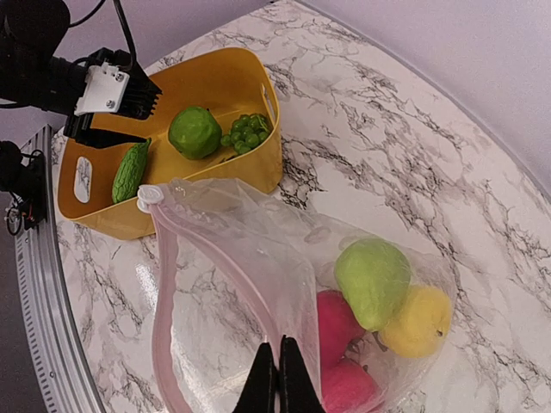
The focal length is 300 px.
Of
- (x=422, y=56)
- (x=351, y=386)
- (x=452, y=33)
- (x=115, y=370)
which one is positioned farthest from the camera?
(x=422, y=56)

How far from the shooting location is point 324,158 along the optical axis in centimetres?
40.7

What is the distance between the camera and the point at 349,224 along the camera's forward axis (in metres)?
0.36

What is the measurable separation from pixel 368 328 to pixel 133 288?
31.2 centimetres

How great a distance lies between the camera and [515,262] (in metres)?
0.29

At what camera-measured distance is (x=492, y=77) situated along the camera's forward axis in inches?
12.99

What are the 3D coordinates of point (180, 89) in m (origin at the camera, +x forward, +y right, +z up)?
(0.424, -0.137, 0.178)

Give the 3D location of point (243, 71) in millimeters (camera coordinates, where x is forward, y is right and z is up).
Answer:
(405, -37, 193)

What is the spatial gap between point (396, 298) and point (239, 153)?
26.7 cm

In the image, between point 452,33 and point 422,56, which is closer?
point 452,33

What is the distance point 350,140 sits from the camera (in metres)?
0.41

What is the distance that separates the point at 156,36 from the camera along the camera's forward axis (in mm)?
618

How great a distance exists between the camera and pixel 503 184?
334 millimetres

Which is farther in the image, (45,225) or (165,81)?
(45,225)

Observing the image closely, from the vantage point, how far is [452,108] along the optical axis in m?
0.40

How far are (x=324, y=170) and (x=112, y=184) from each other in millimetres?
338

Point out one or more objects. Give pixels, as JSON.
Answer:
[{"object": "pale pink zipper", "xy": [160, 292]}]

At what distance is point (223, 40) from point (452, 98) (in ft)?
1.61
